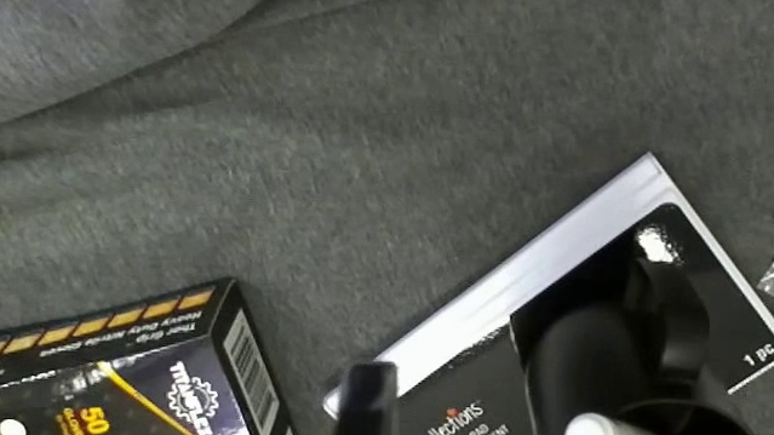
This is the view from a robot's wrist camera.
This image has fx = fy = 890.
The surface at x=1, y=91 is 34 millimetres above the work surface.
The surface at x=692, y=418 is 80 millimetres above the work surface.
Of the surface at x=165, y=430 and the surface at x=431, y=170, the surface at x=431, y=170 is lower.
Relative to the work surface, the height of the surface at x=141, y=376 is 60 millimetres.
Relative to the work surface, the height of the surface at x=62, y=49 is 33 millimetres.
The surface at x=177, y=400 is 61 millimetres above the work surface.
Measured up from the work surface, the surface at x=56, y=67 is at 33 millimetres.
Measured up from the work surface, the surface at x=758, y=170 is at 0 millimetres.
